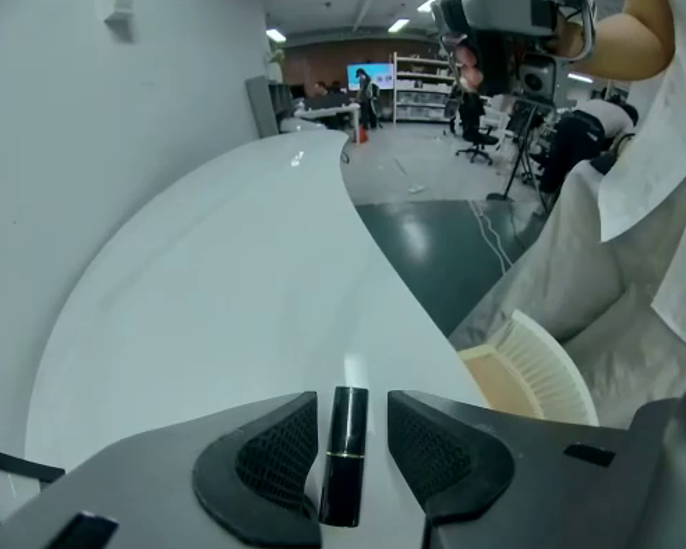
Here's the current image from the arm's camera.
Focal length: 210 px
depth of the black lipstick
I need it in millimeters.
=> 84
